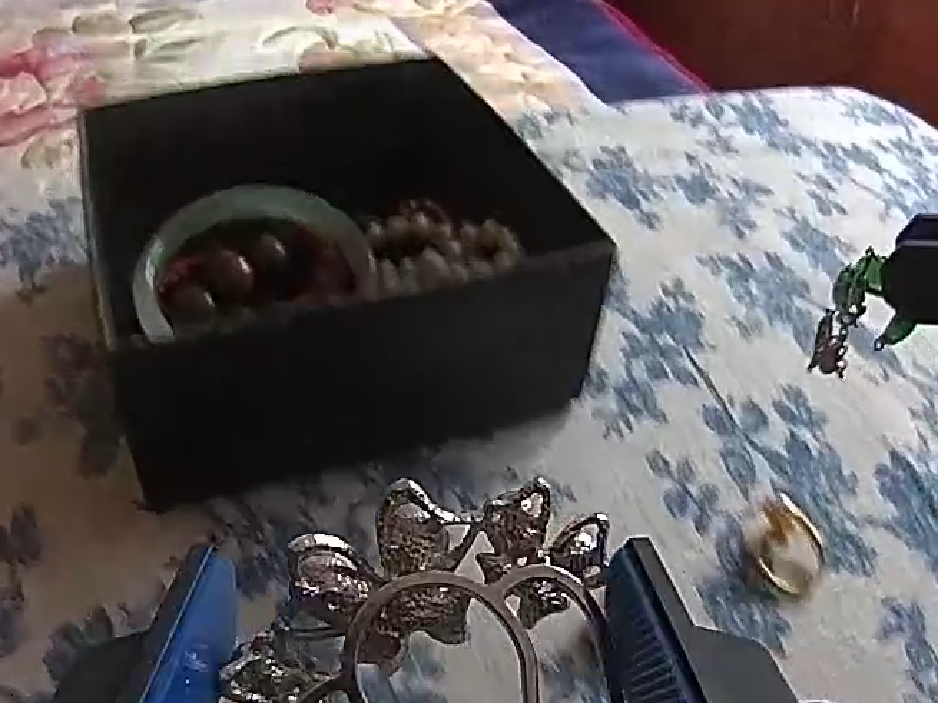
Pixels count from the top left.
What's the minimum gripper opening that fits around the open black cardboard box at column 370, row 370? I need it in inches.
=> I'd estimate 5.7 inches.
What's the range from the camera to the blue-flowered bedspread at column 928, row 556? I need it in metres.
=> Looks like 0.216 metres.
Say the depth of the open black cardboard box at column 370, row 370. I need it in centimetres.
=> 21.3 centimetres.
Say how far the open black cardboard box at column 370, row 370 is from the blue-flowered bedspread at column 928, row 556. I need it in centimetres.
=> approx 16.6 centimetres
